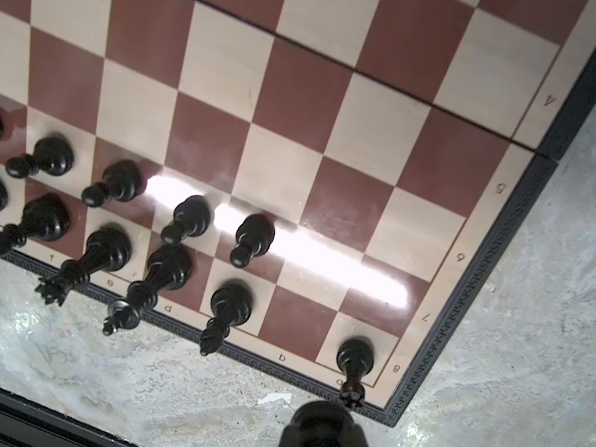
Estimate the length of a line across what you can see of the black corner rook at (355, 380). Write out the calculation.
Actual span ≈ 3.0 cm
Endpoints: (355, 336), (355, 408)
Span in pixels = 408 − 336 = 72 px
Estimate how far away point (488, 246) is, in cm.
15.6
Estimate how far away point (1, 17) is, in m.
0.150
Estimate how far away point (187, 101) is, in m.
0.152
